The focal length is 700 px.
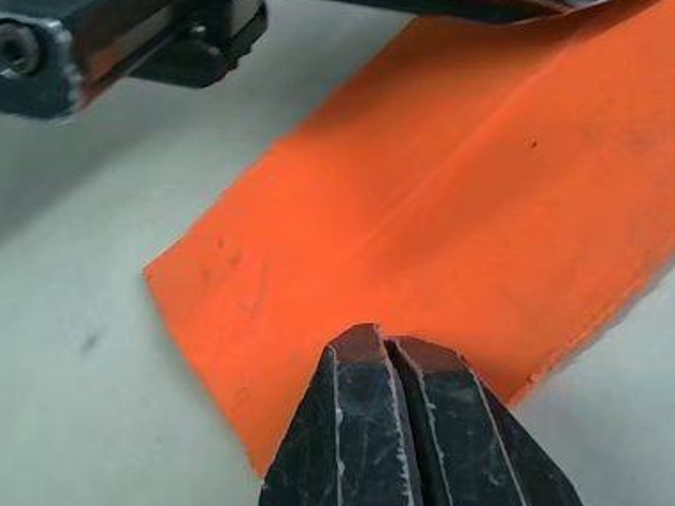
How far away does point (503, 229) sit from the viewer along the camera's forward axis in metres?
0.109

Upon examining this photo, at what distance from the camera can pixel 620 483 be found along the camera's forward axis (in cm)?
8.9

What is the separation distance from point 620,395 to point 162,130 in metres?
0.121

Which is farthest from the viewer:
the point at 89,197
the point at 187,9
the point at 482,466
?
the point at 89,197

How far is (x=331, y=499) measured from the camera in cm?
6.2

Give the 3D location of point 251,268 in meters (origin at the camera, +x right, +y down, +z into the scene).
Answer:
(-0.016, 0.003, 0.132)

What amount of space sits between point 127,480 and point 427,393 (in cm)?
7.3

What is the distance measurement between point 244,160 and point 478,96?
0.053 meters

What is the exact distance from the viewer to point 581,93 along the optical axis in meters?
0.112

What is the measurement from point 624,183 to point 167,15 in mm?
77

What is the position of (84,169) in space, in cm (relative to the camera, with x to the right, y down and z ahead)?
(-6.4, -2.1, 17.6)

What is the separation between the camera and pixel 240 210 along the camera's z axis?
0.144 meters

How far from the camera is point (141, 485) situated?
0.121m

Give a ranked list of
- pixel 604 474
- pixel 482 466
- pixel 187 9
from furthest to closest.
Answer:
pixel 187 9 > pixel 604 474 > pixel 482 466

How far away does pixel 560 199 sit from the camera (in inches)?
4.21

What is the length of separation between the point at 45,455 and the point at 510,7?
12.0 centimetres

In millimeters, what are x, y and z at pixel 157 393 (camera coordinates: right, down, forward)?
(-34, 26, 130)

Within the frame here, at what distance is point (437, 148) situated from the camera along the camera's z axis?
0.123 metres

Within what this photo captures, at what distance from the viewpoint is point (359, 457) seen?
0.066 meters

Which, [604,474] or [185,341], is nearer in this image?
[604,474]

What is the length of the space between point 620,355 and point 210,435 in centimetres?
6.8

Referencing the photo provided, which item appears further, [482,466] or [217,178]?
[217,178]
